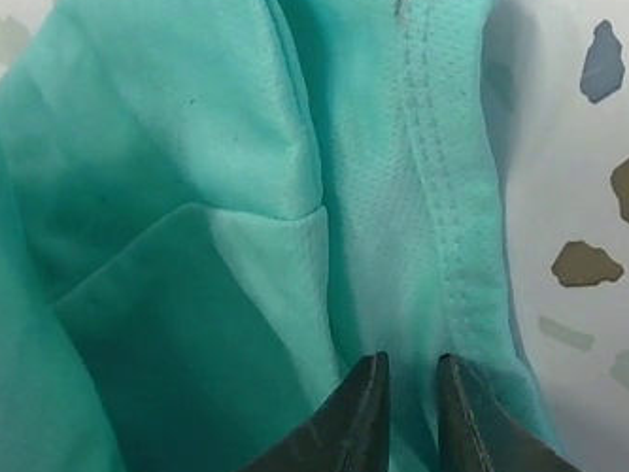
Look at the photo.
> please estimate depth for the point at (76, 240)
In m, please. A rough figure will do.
0.19
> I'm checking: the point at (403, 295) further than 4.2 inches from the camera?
yes
